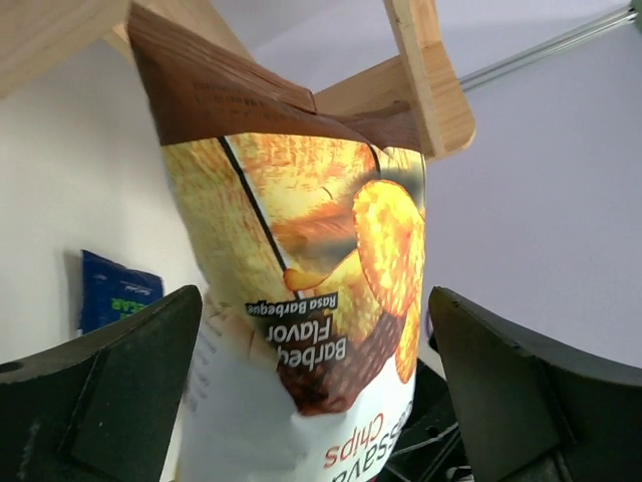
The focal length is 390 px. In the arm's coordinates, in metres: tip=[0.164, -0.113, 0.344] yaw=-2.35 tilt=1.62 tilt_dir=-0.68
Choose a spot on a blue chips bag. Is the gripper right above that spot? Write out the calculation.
Blue chips bag: at (116, 291)
Going straight down, the gripper lands: left of the image
Error right in the image ≈ 0.104 m
Error up in the image ≈ 0.191 m
Image right, in the arm's axes = (cos(yaw), sin(yaw)) = (cos(-2.35), sin(-2.35)) = (-0.703, -0.711)
Image up, in the arm's axes = (-sin(yaw), cos(yaw)) = (0.711, -0.703)
Move = error right * image right + error up * image up = 0.104 * (-0.703, -0.711) + 0.191 * (0.711, -0.703) = (0.063, -0.208) m
New position = tip + move = (0.164, -0.113) + (0.063, -0.208) = (0.227, -0.321) m
Distance to move = sqrt(0.063^2 + (-0.208)^2) = 0.217 m
Lined up (within 0.02 m)? 0.217 >= 0.02, so no
